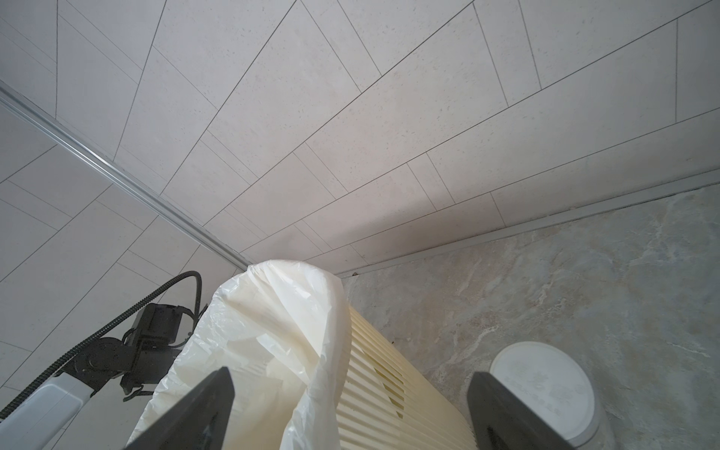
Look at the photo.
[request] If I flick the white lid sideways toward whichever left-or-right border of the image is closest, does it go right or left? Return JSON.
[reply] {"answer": "right"}
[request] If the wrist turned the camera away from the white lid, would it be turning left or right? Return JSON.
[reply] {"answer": "left"}
